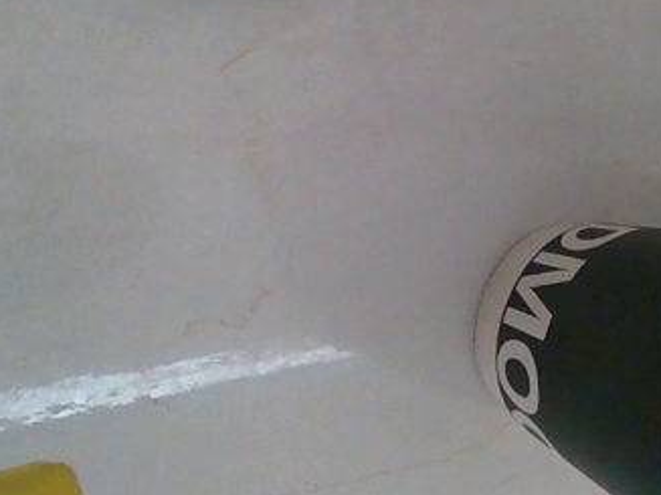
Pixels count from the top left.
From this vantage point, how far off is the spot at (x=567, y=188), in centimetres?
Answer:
23.3
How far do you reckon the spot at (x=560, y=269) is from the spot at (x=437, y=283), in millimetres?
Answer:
34
